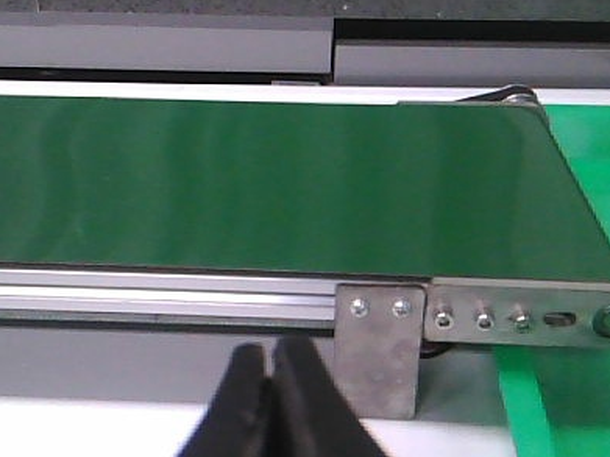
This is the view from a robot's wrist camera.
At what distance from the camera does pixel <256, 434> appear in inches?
3.4 in
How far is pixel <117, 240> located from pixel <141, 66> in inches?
12.9 in
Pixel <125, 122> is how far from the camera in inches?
15.4 in
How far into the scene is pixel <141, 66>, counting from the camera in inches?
23.6 in
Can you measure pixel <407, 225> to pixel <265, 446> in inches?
9.4 in
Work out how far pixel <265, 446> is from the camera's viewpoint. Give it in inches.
3.4 in
